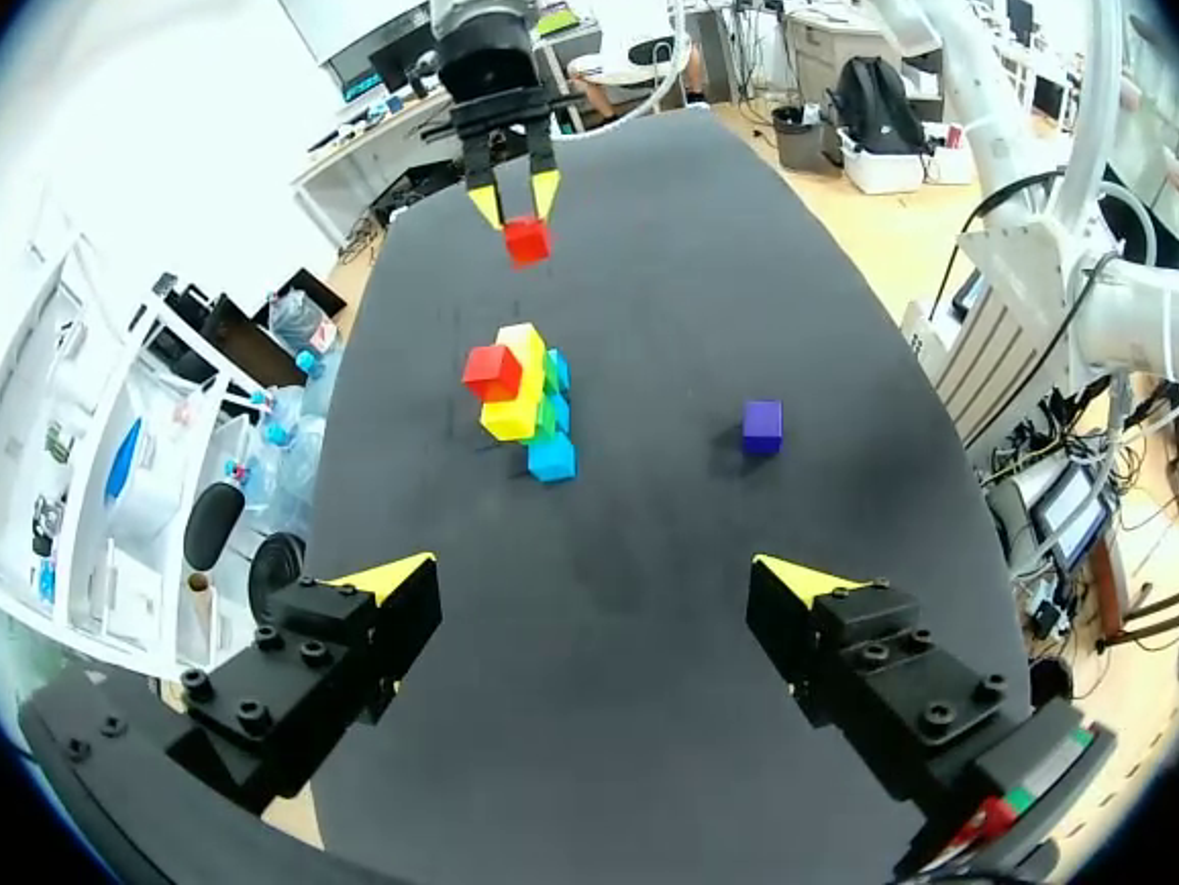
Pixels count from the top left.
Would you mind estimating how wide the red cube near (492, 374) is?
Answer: 1.6 inches wide.
